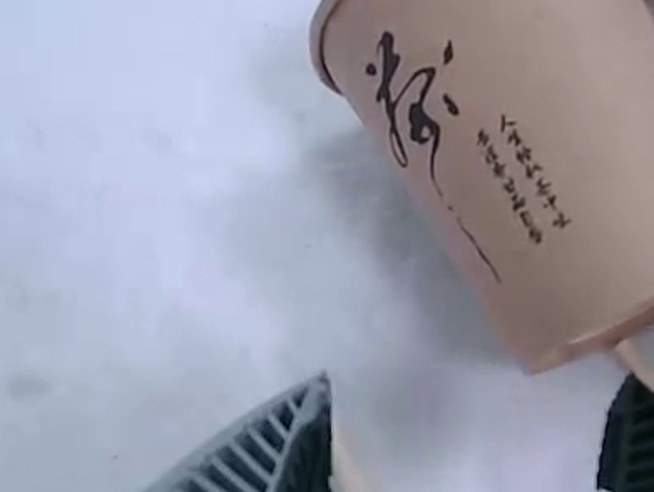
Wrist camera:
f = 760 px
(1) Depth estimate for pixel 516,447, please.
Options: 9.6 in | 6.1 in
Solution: 6.1 in
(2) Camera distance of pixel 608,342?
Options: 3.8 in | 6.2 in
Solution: 6.2 in
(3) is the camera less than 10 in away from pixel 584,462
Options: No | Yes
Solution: Yes
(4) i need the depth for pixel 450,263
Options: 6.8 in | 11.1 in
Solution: 6.8 in
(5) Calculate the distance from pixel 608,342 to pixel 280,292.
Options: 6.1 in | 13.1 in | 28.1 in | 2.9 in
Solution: 2.9 in
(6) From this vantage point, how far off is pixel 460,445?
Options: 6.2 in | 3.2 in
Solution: 6.2 in
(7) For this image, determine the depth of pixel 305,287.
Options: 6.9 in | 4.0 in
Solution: 6.9 in
